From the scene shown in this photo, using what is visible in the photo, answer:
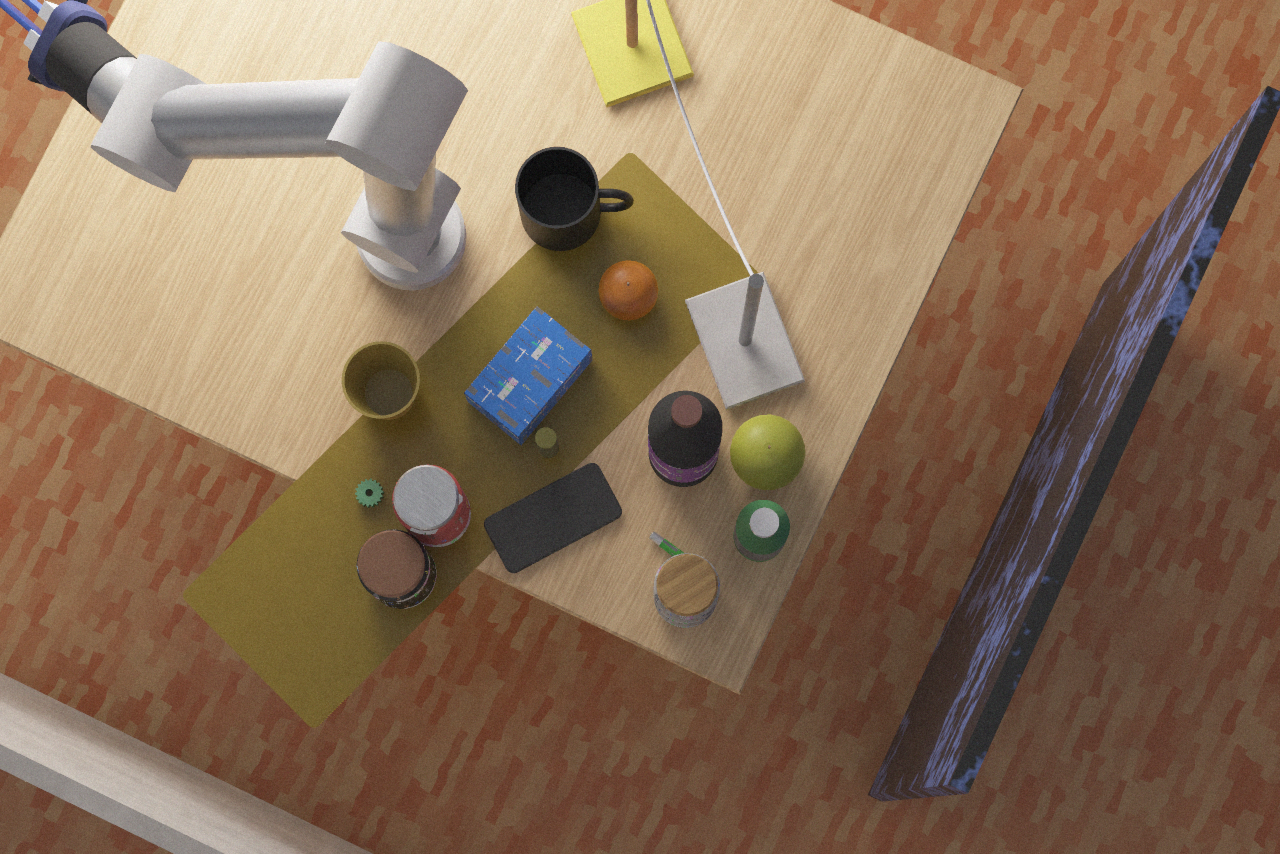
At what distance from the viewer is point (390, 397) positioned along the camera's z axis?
2.910 m

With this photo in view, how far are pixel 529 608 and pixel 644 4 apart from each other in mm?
938

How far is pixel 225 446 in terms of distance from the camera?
9.541 feet

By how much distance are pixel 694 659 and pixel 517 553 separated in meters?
0.222

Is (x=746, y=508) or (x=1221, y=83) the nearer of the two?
(x=746, y=508)

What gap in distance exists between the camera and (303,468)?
9.527 feet

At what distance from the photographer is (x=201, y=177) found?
295.2 cm

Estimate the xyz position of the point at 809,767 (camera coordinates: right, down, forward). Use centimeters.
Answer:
(22.3, 44.9, 352.5)

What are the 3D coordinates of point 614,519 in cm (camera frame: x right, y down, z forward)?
(-2.8, 10.0, 288.6)

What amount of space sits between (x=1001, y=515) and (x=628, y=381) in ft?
2.493

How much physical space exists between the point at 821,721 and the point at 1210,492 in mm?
605

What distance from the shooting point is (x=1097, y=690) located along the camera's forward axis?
139.27 inches

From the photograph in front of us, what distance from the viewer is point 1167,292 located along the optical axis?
8.777 feet

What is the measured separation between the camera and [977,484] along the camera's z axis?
357.9cm

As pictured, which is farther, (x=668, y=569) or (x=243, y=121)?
(x=668, y=569)

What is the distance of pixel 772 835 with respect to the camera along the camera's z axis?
3.512m

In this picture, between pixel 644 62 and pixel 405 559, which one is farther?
pixel 644 62
